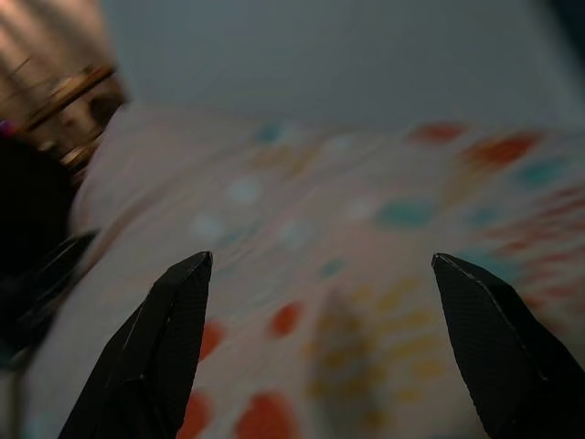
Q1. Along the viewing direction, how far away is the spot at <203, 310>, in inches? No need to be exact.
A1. Close to 4 in.

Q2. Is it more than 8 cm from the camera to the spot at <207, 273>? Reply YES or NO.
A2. YES

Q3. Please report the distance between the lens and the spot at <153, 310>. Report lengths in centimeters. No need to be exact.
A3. It's 8 cm away.

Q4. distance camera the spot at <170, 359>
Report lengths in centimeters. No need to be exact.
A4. I'd estimate 8 cm.

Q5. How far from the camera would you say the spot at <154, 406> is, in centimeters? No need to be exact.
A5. 7 cm.

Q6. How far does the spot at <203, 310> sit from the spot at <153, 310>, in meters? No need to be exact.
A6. Just about 0.02 m.

